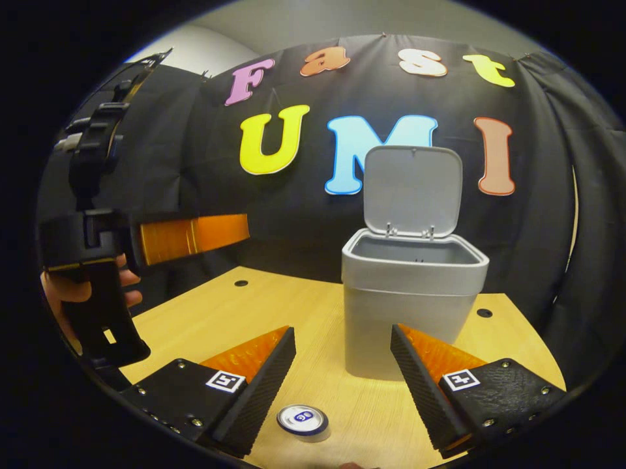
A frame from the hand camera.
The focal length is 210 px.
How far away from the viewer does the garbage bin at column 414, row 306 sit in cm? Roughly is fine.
22
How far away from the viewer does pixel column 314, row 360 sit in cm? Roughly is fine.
35
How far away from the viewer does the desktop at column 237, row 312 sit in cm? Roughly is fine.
52
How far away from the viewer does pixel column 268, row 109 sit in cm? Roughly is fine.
70
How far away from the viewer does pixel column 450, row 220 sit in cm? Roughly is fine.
34
